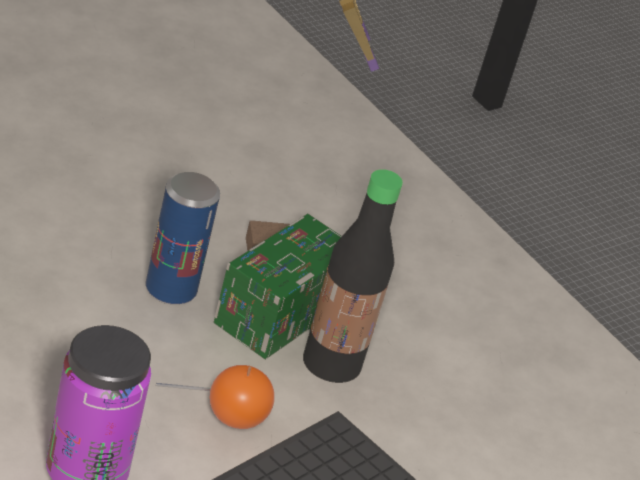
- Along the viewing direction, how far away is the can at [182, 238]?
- Approximately 1.89 metres
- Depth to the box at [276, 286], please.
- Approximately 1.88 metres
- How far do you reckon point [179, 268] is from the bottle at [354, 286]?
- Approximately 0.19 metres
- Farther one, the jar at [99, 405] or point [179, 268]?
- Point [179, 268]
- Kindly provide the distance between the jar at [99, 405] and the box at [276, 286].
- Approximately 0.29 metres
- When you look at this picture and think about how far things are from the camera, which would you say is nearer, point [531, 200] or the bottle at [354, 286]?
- The bottle at [354, 286]
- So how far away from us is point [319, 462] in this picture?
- Approximately 1.80 metres
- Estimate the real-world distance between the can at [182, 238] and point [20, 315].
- Approximately 0.17 metres
